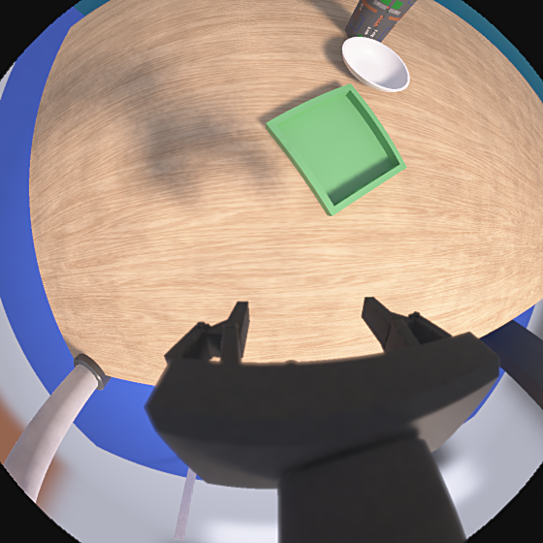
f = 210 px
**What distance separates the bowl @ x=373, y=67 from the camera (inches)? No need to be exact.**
approximately 6 inches

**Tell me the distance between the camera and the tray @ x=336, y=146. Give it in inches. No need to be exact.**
approximately 7 inches

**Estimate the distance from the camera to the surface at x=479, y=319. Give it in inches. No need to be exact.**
approximately 11 inches

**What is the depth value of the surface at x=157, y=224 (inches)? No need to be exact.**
approximately 8 inches

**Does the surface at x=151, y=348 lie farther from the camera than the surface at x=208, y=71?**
yes

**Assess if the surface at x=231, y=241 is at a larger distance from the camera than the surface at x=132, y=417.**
no

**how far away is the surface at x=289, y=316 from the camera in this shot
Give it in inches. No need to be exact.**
approximately 10 inches

